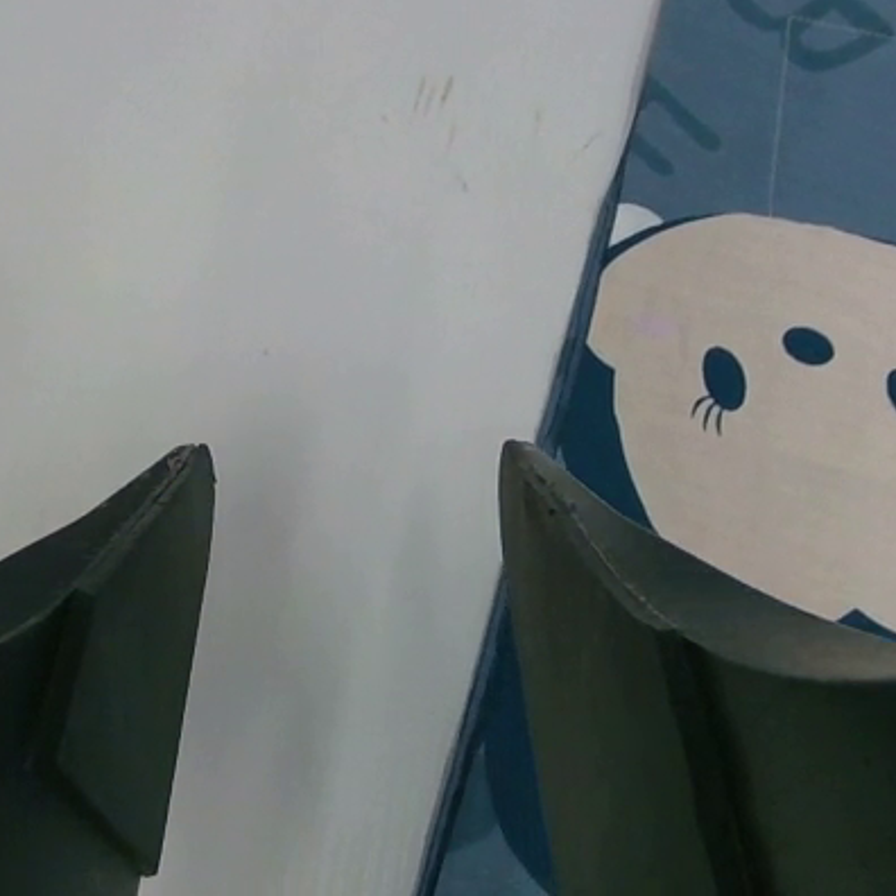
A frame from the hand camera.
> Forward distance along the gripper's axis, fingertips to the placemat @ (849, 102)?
roughly 192 mm
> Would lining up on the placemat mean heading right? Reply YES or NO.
YES
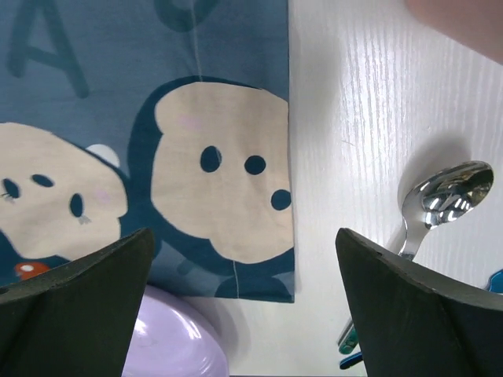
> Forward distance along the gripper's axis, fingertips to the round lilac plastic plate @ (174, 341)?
roughly 5 mm
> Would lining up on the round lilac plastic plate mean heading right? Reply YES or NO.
NO
